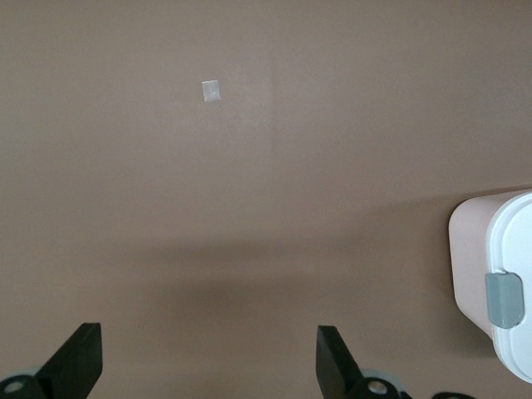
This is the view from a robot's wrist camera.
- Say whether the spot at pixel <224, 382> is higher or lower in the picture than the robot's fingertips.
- In the picture, the spot at pixel <224, 382> appears lower than the robot's fingertips.
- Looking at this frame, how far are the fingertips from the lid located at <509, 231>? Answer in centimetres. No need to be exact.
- 41 cm in a straight line.
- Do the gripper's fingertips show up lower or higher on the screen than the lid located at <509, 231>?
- In the picture, the gripper's fingertips appear lower than the lid located at <509, 231>.
